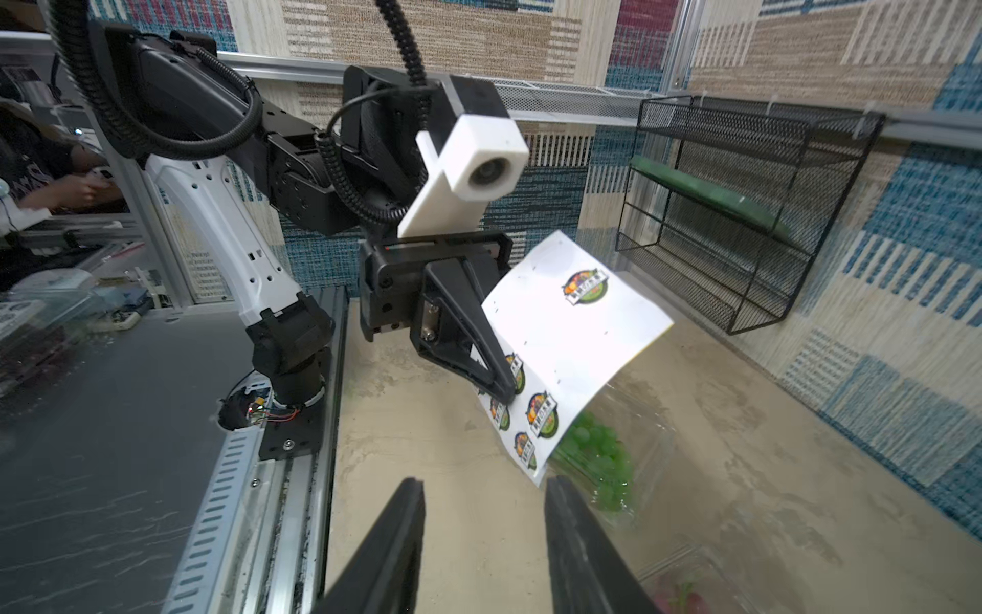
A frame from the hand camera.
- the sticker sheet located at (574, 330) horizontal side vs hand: right
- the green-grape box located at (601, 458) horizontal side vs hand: right
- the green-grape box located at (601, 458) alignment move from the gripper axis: right: 0.14 m, down: 0.25 m
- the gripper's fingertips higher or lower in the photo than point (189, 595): higher
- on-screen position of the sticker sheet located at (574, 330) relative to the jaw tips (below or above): above
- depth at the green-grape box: 0.41 m
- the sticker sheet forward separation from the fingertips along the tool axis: 0.08 m
